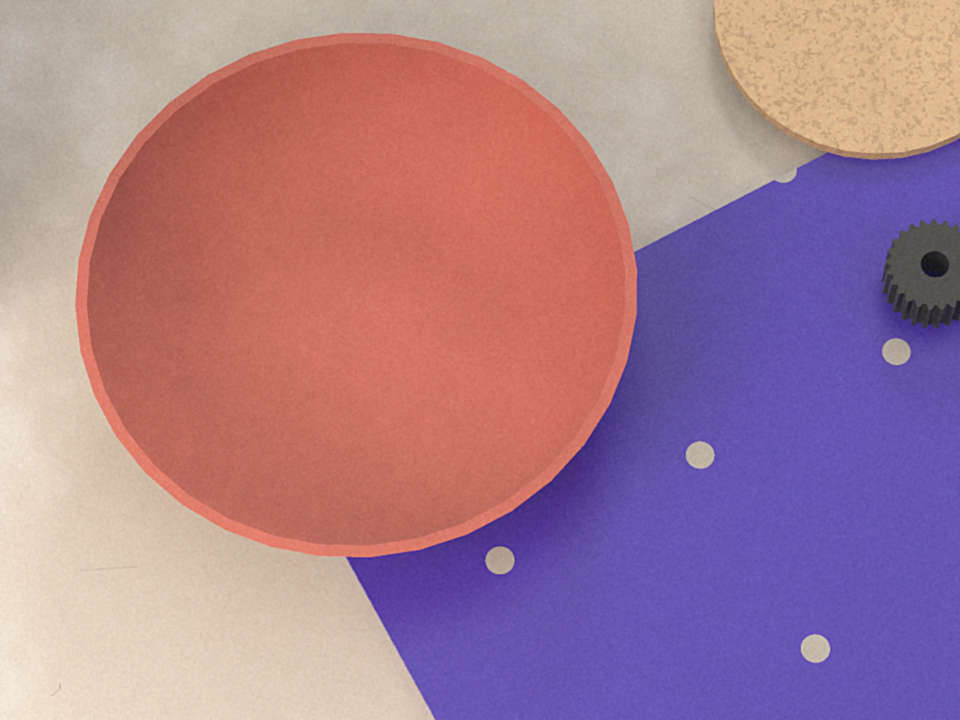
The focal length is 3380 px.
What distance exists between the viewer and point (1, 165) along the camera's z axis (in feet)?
3.030

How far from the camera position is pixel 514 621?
87.3 cm

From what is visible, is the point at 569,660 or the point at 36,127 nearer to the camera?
the point at 569,660

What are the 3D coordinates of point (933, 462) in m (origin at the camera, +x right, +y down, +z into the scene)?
(0.119, 0.027, 0.885)

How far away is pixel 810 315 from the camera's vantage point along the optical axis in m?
0.900

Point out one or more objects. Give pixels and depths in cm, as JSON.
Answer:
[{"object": "bowl", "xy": [356, 294], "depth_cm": 90.1}]

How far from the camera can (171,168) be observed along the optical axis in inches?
35.22

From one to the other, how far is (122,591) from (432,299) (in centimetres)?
11.3

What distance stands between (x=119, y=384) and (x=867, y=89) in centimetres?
21.9

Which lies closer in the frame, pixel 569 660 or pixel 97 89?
pixel 569 660

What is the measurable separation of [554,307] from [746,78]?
0.087 meters

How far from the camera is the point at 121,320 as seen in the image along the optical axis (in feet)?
2.895

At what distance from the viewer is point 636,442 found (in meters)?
0.889

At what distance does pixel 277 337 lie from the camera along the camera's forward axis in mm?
897

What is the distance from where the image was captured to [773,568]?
2.875 ft

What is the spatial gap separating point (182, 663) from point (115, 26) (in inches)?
7.23

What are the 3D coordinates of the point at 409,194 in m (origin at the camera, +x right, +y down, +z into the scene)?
(-0.019, -0.045, 0.910)
